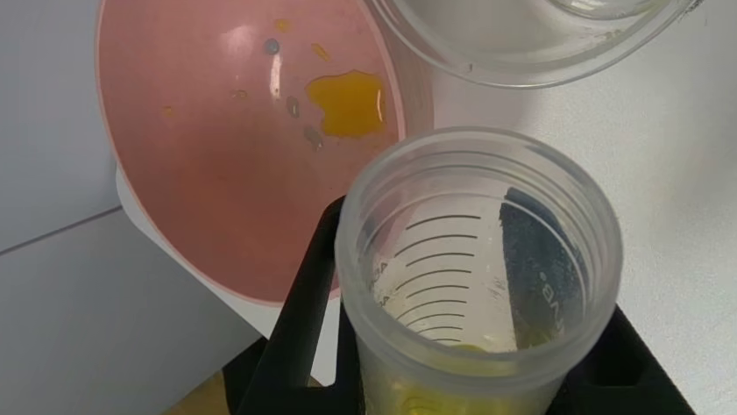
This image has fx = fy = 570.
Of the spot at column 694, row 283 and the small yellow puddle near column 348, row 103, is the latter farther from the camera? Yep.
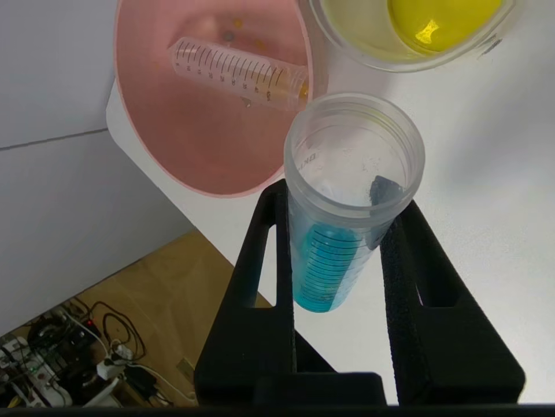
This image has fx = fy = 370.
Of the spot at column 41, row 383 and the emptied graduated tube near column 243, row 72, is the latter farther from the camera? Nope.
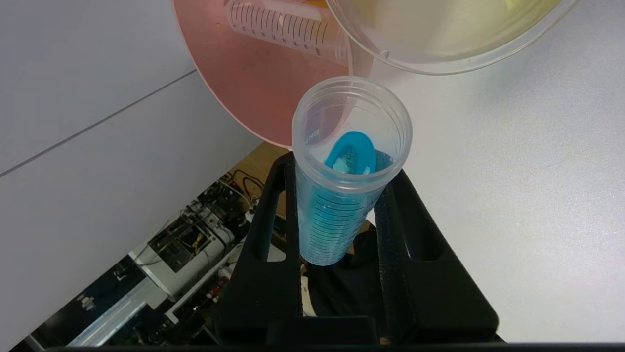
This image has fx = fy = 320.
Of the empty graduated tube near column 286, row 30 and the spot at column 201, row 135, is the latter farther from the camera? Yep.
